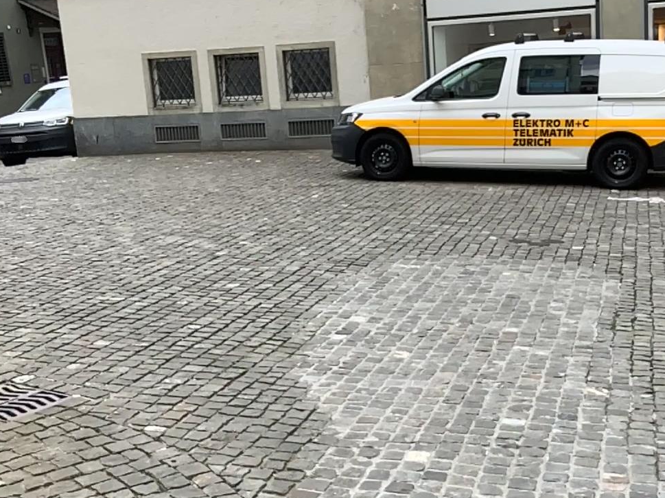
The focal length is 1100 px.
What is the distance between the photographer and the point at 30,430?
483cm

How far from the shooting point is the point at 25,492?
4.13m

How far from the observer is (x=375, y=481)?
4188mm

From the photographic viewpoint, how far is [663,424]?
15.9 feet

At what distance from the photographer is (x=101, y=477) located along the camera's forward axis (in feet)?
14.0

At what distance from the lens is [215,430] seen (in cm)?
479

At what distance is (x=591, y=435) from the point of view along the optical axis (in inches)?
185

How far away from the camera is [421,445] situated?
15.0 ft
